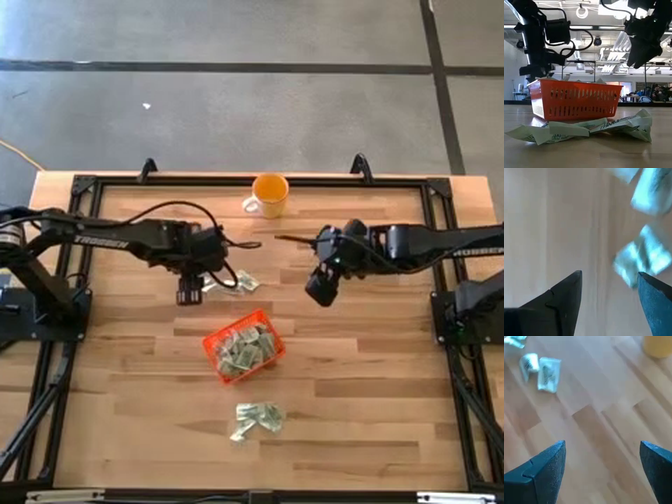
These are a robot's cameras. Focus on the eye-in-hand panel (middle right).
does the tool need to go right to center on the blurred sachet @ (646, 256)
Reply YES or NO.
YES
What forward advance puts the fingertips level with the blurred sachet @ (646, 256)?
About 29 mm
